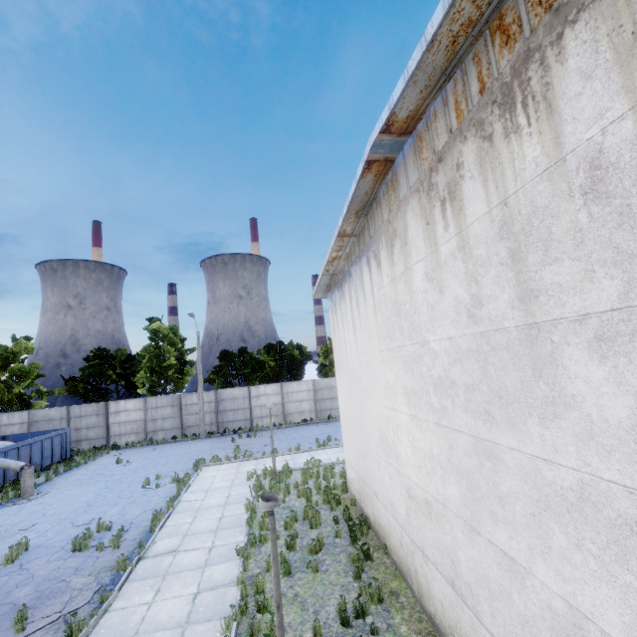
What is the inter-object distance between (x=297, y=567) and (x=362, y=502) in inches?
119

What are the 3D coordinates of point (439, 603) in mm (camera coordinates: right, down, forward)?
(2168, 5113, 5711)

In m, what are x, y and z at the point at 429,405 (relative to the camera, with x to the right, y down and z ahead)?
(1.92, 1.51, 5.52)

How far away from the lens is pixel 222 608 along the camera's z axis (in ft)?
23.1

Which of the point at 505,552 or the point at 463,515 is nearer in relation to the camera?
the point at 505,552

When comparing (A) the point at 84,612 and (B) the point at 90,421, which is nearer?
(A) the point at 84,612

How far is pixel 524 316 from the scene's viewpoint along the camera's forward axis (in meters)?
3.35

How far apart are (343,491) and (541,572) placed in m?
9.98

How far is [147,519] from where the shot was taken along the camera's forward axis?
12.0 m

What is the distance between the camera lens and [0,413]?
2539cm

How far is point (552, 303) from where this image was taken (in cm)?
300

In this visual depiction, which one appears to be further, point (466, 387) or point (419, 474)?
point (419, 474)

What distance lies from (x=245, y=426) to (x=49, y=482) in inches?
510

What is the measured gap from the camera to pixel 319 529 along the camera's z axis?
10016mm

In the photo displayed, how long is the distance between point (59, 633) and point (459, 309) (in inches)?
412

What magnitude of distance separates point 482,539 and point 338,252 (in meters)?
7.52

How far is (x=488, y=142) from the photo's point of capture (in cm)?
367

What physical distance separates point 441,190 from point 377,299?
3302 millimetres

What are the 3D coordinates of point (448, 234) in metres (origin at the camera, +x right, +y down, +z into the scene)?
(1.87, -1.21, 4.58)

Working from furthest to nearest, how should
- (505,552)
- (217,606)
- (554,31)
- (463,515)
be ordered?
(217,606) > (463,515) > (505,552) > (554,31)

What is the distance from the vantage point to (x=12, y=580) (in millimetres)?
8914

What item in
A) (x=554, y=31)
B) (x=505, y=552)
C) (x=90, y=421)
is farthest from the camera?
(x=90, y=421)

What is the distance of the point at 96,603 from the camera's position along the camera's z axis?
7.63 metres
